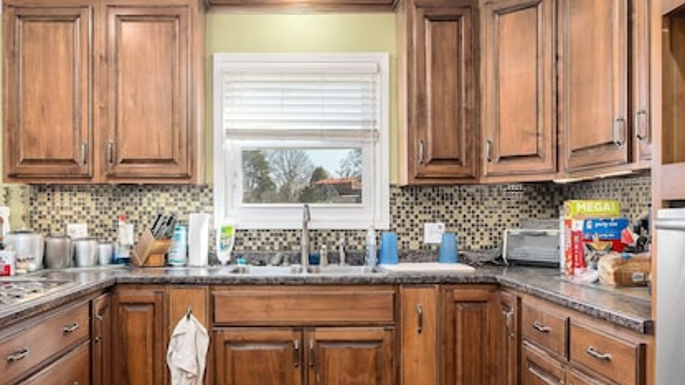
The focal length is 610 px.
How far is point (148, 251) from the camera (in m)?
3.178
